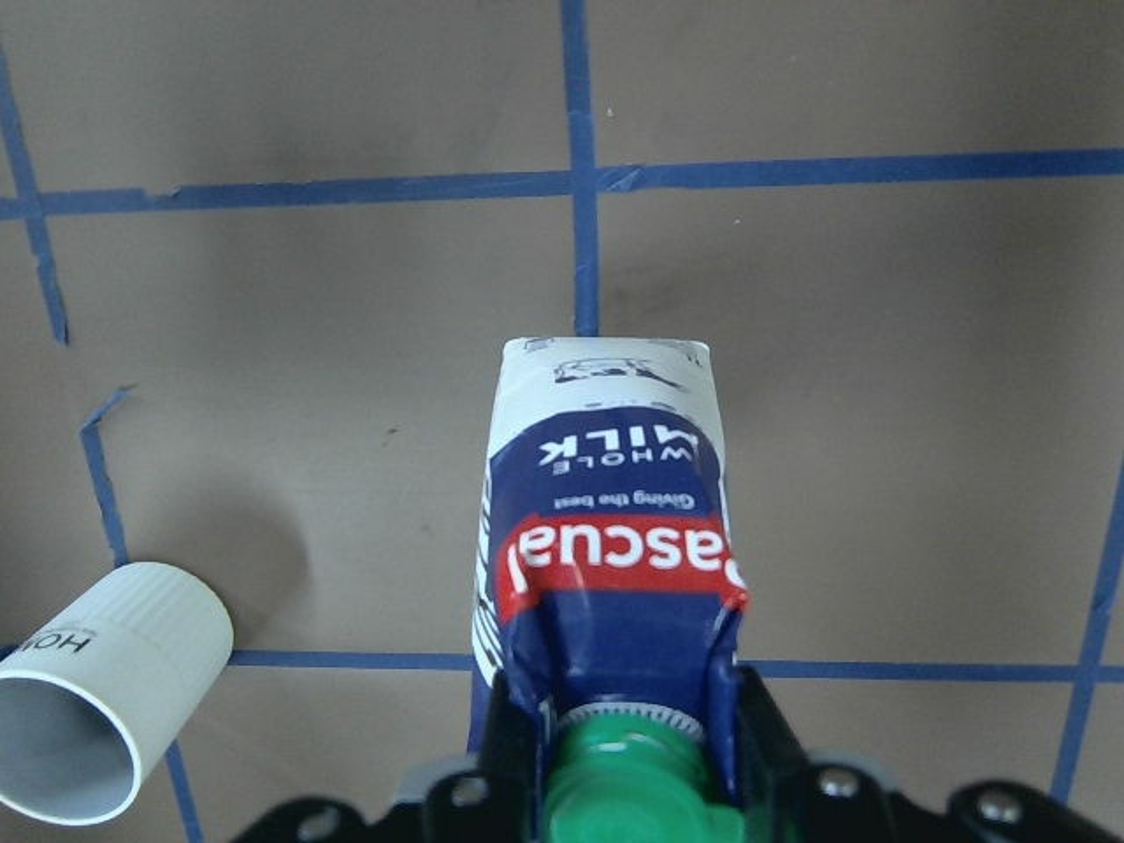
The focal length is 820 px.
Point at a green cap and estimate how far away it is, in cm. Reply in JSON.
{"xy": [629, 777], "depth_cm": 13.3}
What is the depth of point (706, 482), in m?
0.168
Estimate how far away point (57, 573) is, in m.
0.426
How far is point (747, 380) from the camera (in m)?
0.353
